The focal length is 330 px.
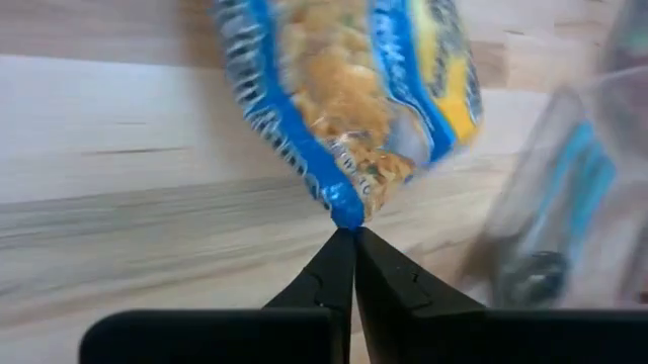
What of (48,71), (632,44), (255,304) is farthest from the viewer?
(632,44)

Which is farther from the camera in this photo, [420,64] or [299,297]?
[420,64]

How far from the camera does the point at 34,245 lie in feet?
0.344

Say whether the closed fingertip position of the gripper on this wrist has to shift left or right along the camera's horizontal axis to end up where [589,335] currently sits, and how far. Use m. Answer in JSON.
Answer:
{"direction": "right", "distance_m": 0.019}

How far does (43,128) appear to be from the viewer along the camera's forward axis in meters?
0.103

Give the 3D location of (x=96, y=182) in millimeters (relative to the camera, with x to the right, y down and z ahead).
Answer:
(-79, -1, 112)

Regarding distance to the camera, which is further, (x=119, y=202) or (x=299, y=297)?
(x=119, y=202)

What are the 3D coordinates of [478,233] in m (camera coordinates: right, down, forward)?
(0.106, 0.033, 0.228)

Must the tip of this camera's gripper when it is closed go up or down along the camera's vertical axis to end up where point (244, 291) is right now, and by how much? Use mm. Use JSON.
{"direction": "down", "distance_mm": 28}

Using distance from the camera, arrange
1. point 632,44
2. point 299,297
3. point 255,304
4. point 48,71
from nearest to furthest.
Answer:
1. point 299,297
2. point 48,71
3. point 255,304
4. point 632,44

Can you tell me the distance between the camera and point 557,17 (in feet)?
0.859

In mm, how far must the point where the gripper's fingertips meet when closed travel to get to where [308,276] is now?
41

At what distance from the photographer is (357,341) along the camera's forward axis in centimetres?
17.9

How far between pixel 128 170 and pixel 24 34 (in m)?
0.049

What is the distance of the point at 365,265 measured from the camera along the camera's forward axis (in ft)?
0.278

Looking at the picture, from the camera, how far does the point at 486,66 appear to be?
0.718ft

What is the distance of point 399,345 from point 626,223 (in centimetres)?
46.0

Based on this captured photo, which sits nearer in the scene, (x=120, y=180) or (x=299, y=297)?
(x=299, y=297)

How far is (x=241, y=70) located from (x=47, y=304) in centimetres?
10.1

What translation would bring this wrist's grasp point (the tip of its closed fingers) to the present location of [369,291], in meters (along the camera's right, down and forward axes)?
(0.001, 0.008, -0.027)

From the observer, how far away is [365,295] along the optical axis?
0.086 m

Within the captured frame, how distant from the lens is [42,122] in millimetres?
103

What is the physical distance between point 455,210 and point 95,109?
0.196 metres

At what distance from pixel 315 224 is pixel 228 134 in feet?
0.192

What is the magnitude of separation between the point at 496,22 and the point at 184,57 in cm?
20.5

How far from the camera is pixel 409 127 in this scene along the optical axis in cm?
11.5

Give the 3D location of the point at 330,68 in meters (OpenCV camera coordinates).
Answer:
(0.001, -0.038, 0.106)
